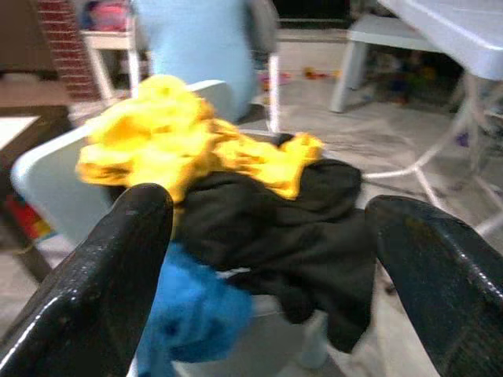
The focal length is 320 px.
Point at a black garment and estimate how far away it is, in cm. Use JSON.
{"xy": [306, 247], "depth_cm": 32.0}
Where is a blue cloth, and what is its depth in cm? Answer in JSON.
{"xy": [198, 37], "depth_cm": 87.6}
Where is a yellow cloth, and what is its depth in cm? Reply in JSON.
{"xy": [163, 137], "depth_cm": 33.0}
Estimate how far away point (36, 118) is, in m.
0.928
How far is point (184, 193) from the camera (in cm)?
31.3
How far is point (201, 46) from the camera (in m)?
0.881
